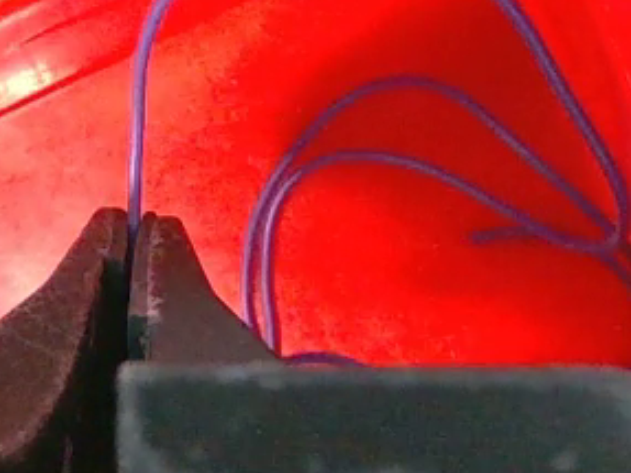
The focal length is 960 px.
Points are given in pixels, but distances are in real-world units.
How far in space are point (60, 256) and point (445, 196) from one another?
7.6 centimetres

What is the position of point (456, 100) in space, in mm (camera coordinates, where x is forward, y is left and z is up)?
(172, -24, 24)

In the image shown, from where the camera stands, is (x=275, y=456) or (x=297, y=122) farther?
(x=297, y=122)

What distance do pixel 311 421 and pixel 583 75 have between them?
12.0 cm

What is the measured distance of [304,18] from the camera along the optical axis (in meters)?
0.172

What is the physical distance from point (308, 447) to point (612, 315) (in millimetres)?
151

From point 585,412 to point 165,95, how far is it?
0.151 metres

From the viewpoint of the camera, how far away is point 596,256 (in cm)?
17.4

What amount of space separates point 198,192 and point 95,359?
9.4cm

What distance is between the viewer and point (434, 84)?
0.564ft

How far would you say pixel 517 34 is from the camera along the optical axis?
167 mm

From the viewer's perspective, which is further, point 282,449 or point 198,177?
point 198,177

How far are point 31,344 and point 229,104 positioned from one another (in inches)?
3.77

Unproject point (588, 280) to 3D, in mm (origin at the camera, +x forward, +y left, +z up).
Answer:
(175, -46, -7)

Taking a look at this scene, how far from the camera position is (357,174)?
6.98 inches

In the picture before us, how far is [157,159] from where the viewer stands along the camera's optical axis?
181 mm

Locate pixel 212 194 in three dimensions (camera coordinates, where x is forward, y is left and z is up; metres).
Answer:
(0.182, 0.020, 0.008)

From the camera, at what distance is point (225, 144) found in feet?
0.588

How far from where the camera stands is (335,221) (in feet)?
0.590

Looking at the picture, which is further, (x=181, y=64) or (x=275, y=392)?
(x=181, y=64)

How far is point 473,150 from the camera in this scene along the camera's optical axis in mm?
173
